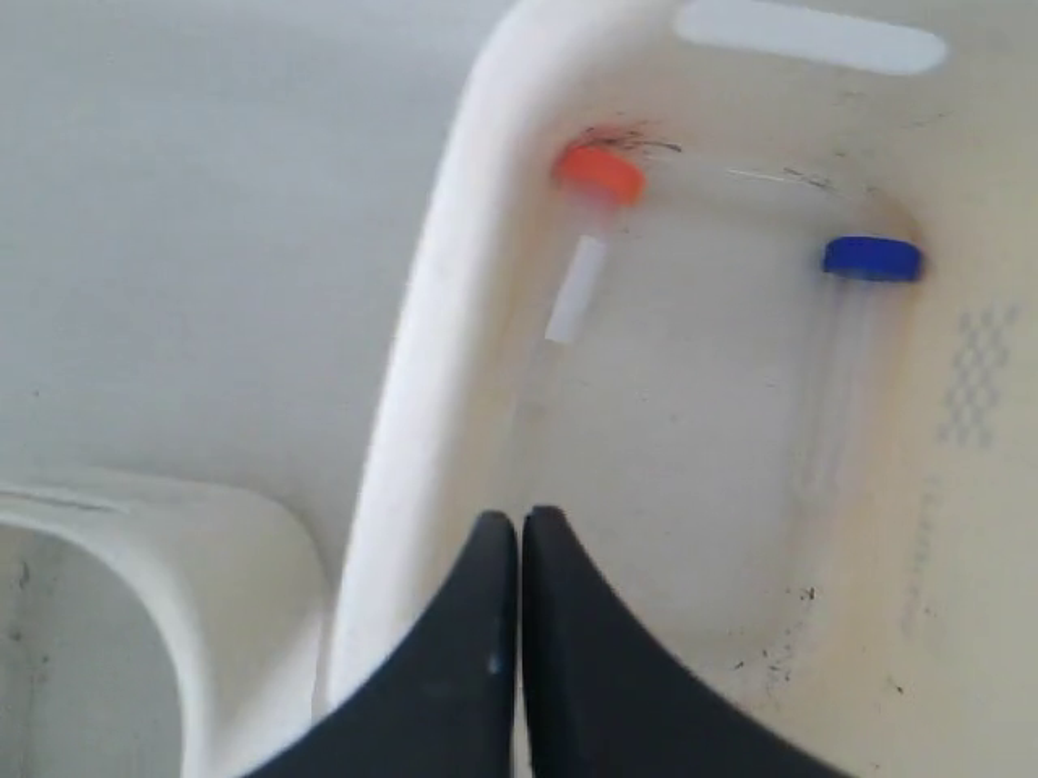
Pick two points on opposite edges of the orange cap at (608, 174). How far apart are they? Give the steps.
True span ≈ 3.6 cm
Edge pixels: (561, 156), (643, 188)
Apparent span = √((643 − 561)² + (188 − 156)²) = 88 px
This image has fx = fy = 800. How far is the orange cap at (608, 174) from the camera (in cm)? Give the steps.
Depth = focal length × true span ÷ apparent span = 800 × 3.6 ÷ 88 = 32.7 cm
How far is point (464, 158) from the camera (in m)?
0.21
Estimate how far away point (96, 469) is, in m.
0.36
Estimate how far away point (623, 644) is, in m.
0.08
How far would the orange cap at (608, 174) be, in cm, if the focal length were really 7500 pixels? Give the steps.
Depth = focal length × true span ÷ apparent span = 7500 × 3.6 ÷ 88 = 306.8 cm
